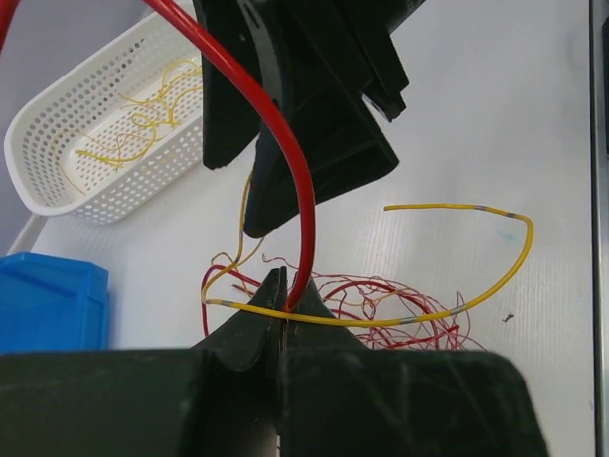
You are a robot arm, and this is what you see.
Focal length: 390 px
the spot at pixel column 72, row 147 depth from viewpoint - 61.8 centimetres
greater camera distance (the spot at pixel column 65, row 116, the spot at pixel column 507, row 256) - the spot at pixel column 65, row 116
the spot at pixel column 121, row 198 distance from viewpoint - 49.7 centimetres
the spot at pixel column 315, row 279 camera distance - 43.6 centimetres
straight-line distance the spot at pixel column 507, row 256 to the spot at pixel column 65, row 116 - 64.2 centimetres
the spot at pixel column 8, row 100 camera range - 55.5 centimetres
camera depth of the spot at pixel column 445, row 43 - 53.7 centimetres
